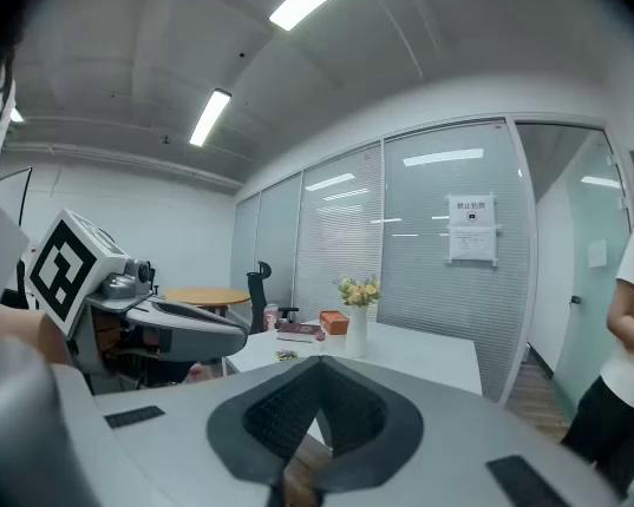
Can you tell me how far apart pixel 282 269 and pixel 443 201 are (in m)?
1.972

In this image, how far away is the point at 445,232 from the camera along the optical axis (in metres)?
1.126

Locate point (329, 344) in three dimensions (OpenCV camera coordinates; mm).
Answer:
(62, 456, 818)

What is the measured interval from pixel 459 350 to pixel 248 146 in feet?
14.780

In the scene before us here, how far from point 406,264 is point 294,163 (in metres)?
2.079

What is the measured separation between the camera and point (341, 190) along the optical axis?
1831 mm

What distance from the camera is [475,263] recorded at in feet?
3.166

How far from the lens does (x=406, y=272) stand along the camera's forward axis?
1.303 meters

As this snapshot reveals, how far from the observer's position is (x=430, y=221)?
3.975ft

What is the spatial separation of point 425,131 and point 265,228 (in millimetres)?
2434

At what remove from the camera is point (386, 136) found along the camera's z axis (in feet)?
4.877

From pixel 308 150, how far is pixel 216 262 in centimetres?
277.0

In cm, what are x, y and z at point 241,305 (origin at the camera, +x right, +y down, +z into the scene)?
(-145.4, 98.7, 318.5)

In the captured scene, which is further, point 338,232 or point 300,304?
point 300,304

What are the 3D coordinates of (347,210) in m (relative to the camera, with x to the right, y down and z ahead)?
(0.306, -0.437, 1.757)

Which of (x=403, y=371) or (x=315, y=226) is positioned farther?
(x=315, y=226)

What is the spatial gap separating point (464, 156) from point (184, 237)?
4230 mm

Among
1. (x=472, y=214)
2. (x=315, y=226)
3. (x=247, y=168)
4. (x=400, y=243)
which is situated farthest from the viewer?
(x=247, y=168)

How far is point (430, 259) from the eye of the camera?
1.187 m

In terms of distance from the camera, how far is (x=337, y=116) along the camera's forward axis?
2.005m

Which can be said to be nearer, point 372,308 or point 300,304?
point 372,308

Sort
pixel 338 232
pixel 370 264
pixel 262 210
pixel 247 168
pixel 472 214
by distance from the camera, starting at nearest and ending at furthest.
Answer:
1. pixel 472 214
2. pixel 370 264
3. pixel 338 232
4. pixel 262 210
5. pixel 247 168

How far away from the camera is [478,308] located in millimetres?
906
